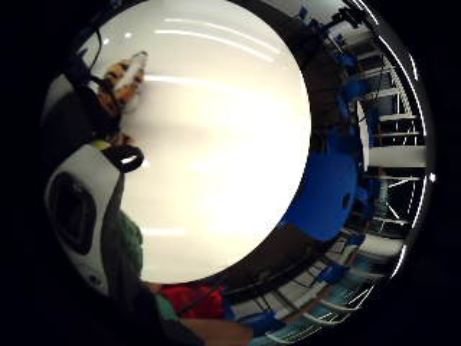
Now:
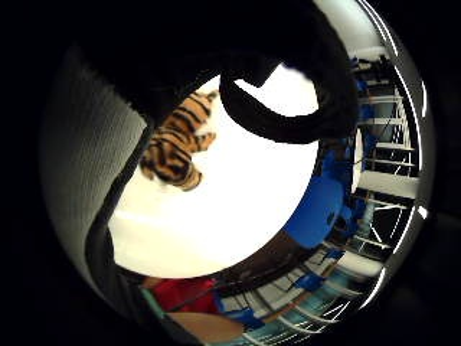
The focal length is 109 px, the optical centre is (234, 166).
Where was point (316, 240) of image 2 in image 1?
[333, 228]
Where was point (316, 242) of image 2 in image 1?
[333, 231]
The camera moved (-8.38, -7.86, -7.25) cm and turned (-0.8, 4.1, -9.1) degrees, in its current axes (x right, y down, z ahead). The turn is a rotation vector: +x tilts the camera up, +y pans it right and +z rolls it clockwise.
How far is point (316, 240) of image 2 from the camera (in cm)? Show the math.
In image 1: (333, 228)
Lens distortion: too large to triangulate
Depth by eye ≈ 43.8 cm
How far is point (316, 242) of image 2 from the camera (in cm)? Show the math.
In image 1: (333, 231)
Lens distortion: too large to triangulate
Depth by eye ≈ 43.7 cm
